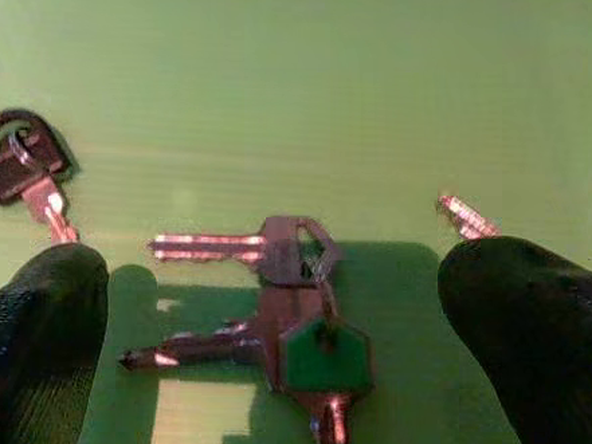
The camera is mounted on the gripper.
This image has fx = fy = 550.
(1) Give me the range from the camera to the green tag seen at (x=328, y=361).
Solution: 12.2 cm.
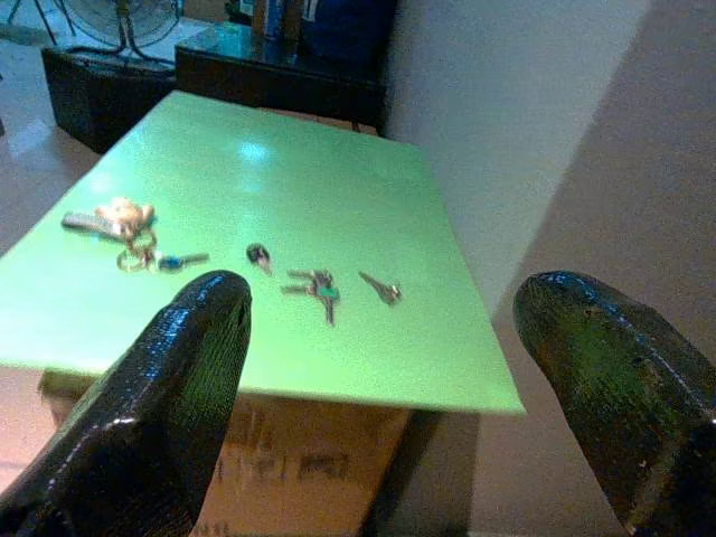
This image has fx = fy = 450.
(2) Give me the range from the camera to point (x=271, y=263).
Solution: 47.0 cm.
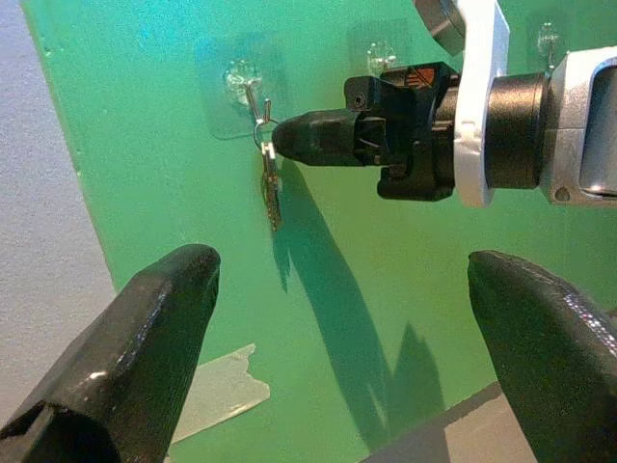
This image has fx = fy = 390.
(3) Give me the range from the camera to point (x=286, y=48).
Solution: 21.5 cm.
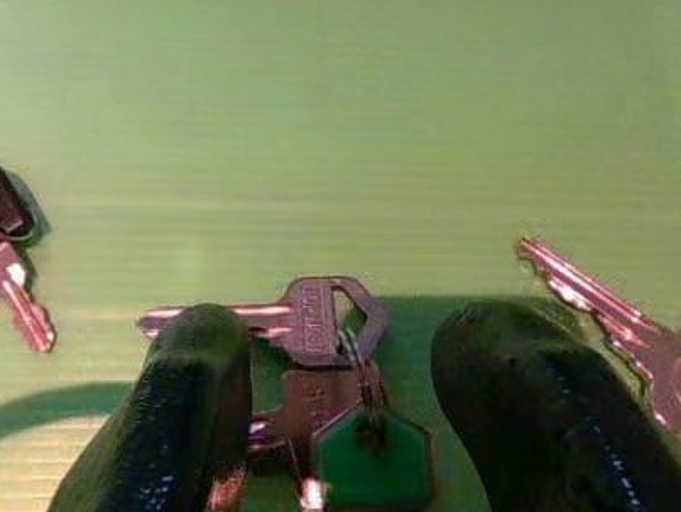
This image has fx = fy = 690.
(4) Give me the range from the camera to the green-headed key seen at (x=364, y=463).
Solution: 11.4 cm.
